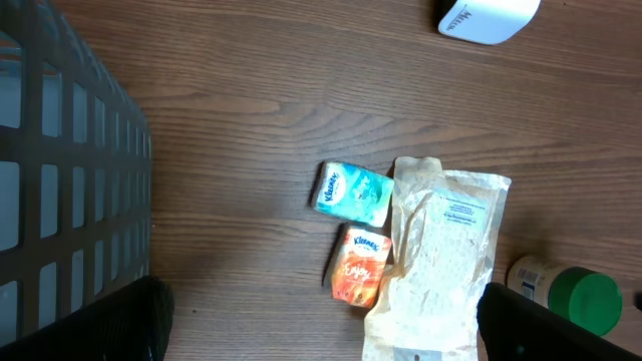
how far is it point column 224, row 65 to point column 40, row 127
Answer in cm. A rough figure will do. Reply in plain English.
Close to 24 cm.
What's the length of the vector from point column 473, row 197 to point column 114, row 230 (cm)? A rough figure will do. Reply in plain English.
Just about 33 cm.
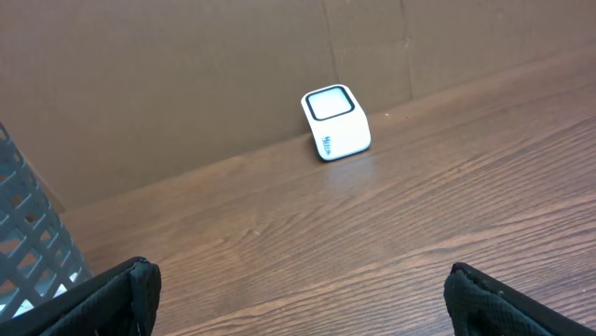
how far is it point column 453, row 143 to point column 235, row 21
Answer in cm. A rough figure will do. Reply in plain English.
Close to 42 cm.
What's the length of the vector from point column 107, row 289 to point column 39, row 217 (cm)? A rough figure will do. Reply in plain English.
Just about 24 cm.
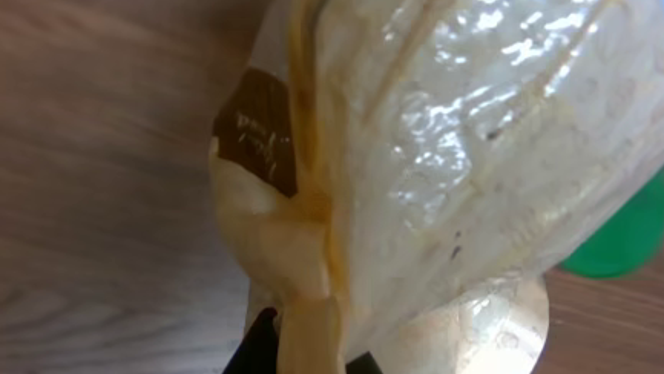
how far is it point column 103, row 6 to point column 6, row 154
Answer in cm. A rough figure will do. Reply in plain English.
Close to 10 cm.
What's the length of the vector from point column 108, row 348 to point column 138, row 131 (cm)? A rough figure will do. Reply in plain English.
Just about 13 cm.
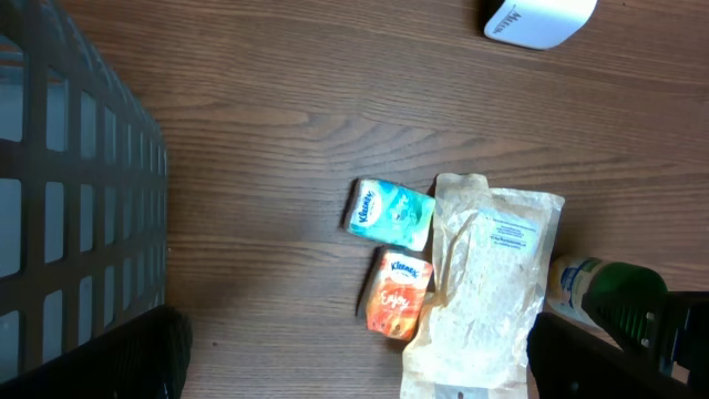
how far is it point column 478, row 300 to point column 371, row 283
Answer in cm. A rough figure will do. Reply in plain English.
Close to 10 cm.
What's the length of the vector from point column 594, row 41 to point column 171, row 320 (cm)? A rough figure will do. Reply in plain English.
Just about 50 cm.
